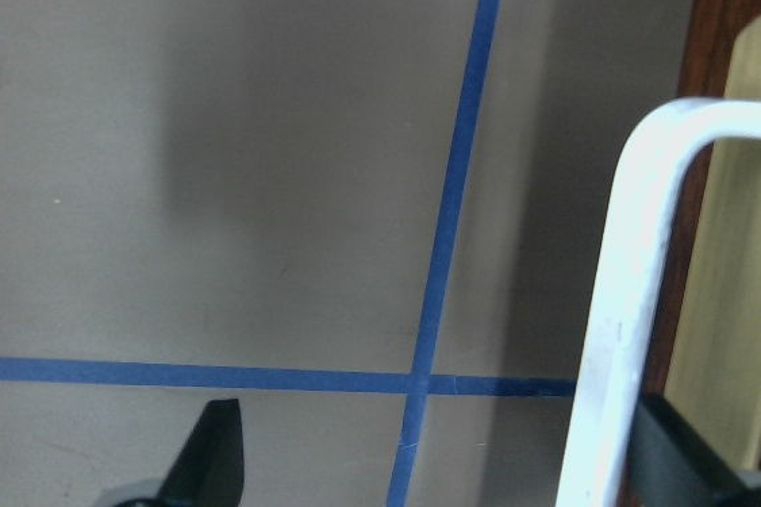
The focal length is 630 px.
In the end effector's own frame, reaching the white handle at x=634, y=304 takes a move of 40 millimeters to the right, 37 millimeters up and 29 millimeters back.
